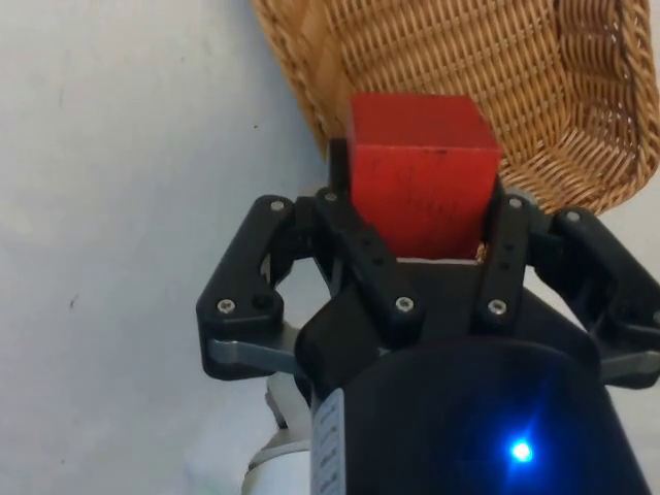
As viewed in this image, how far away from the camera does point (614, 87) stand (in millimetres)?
375

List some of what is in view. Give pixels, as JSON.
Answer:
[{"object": "cube", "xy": [421, 170]}]

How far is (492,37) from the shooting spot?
1.249 ft

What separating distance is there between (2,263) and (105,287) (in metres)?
0.075

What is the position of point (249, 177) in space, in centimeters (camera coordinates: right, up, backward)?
(-5.9, 5.7, -44.3)

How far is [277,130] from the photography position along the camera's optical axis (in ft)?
1.384

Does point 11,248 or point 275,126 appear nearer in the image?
point 275,126

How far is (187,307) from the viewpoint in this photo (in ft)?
1.682

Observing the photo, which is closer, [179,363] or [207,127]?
[207,127]

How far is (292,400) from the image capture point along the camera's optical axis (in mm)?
591

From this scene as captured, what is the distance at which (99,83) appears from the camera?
396 millimetres

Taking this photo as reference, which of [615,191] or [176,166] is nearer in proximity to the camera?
[615,191]

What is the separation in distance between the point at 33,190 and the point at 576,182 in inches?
14.58

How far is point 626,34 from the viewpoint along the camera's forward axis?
340 millimetres

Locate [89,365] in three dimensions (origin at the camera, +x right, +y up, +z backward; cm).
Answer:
(-21.0, -9.3, -54.6)

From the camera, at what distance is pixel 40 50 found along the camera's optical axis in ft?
1.251

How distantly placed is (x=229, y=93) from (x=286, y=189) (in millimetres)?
80
